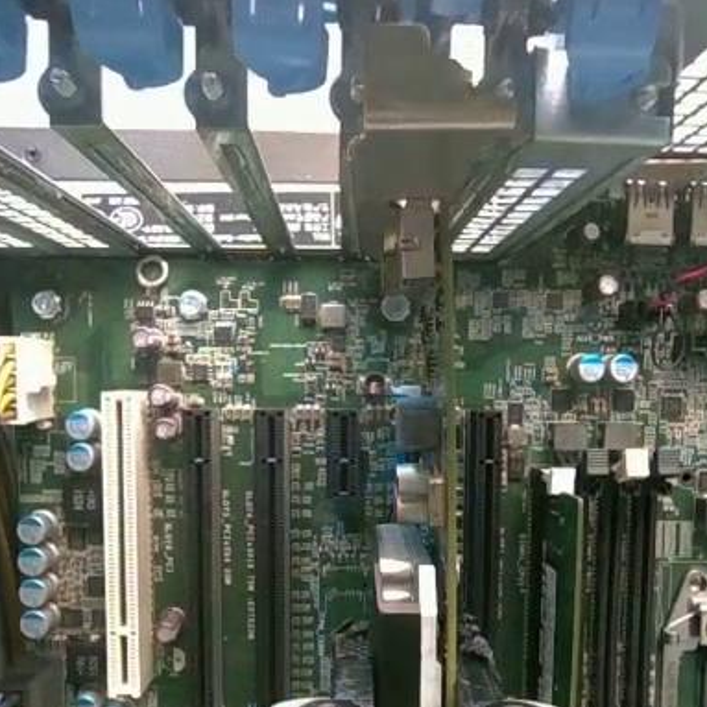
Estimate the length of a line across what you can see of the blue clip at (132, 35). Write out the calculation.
Real span ≈ 1.3 cm
Opposite edges: (76, 35), (183, 35)
Apparent span = 183 - 76 = 107 px
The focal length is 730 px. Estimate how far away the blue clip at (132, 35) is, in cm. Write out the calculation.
Distance = focal length × real span / apparent span = 730 × 1.3 / 107 = 8.9 cm
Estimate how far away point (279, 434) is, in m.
0.211
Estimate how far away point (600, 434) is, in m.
0.215
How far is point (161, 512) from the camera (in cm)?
21.3
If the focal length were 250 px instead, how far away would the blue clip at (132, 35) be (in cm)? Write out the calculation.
Distance = focal length × real span / apparent span = 250 × 1.3 / 107 = 3.0 cm
